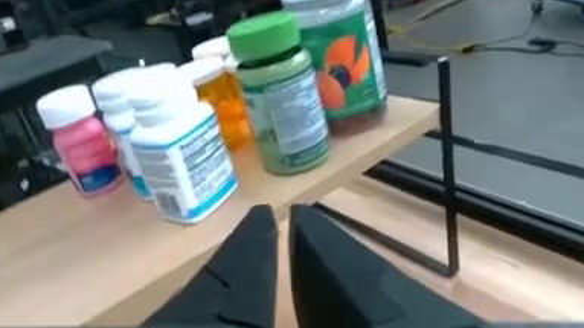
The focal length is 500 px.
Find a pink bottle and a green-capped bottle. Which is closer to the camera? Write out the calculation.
Pink bottle: pixel (81, 139), depth: about 36.5 cm
Green-capped bottle: pixel (284, 93), depth: about 30.3 cm
Depths: 30.3 < 36.5
Closer: green-capped bottle
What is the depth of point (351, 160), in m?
0.322
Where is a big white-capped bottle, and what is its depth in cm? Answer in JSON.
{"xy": [339, 38], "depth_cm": 32.5}
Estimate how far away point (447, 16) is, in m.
3.827
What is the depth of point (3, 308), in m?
0.281
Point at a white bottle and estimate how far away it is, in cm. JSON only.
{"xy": [177, 147], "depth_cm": 28.6}
